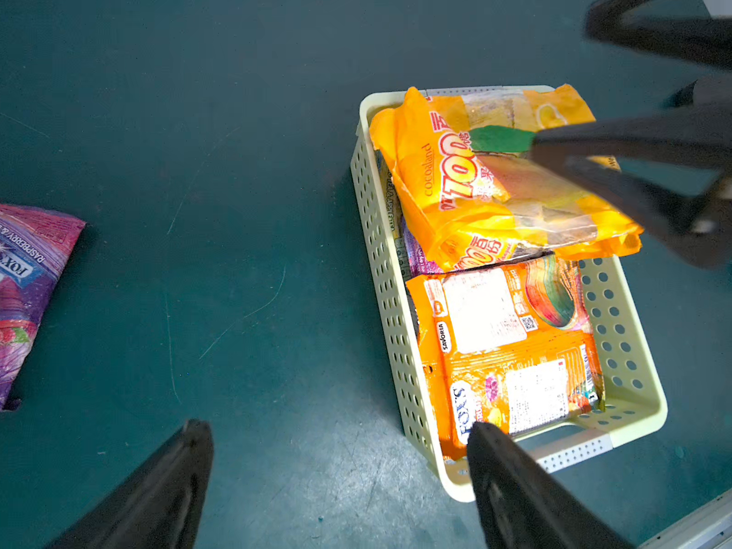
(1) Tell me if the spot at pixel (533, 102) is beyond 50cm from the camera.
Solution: Nope.
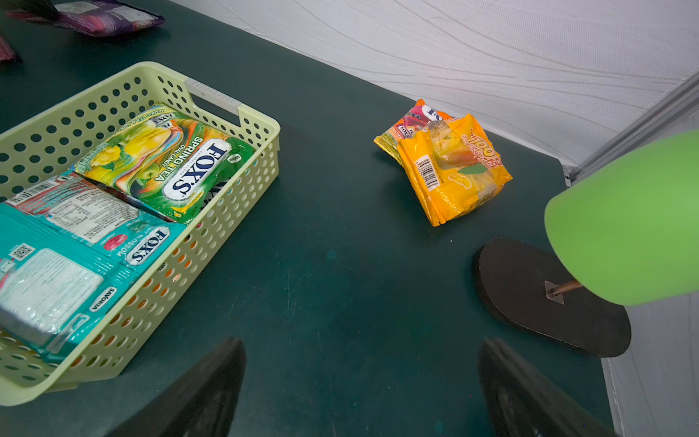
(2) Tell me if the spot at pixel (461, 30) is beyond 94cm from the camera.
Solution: Nope.
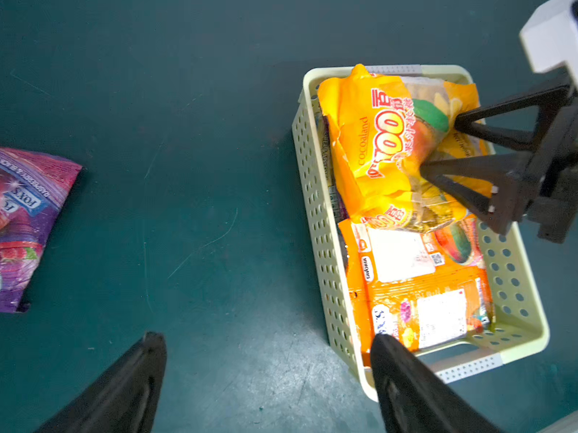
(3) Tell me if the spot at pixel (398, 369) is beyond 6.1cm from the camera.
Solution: Yep.
